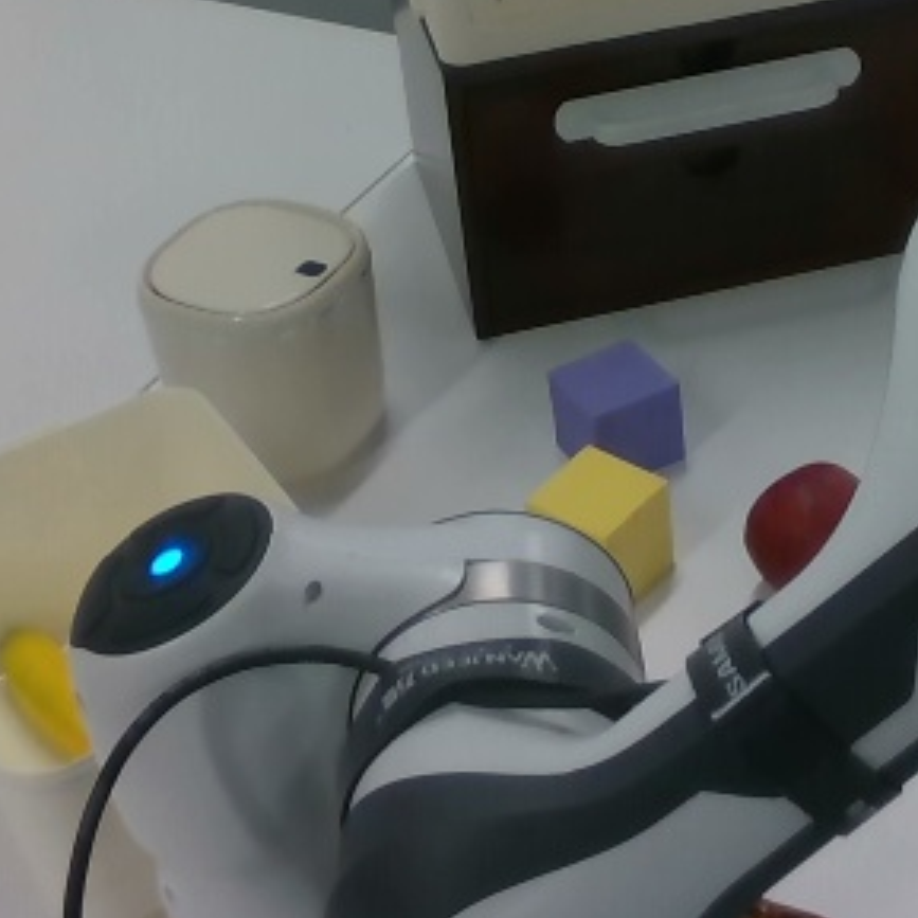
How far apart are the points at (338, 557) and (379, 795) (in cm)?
7.9
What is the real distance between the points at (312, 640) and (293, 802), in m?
0.053
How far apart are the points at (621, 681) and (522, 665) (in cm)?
3.5
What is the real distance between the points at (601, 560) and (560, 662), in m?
0.063
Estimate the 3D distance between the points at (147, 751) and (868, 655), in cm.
22.5
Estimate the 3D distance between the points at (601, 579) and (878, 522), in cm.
13.8
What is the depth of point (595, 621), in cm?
60.1
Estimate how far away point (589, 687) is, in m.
0.572
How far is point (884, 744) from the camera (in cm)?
51.3
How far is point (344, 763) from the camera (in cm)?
61.2
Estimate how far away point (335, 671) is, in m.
0.600
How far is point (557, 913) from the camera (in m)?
0.511
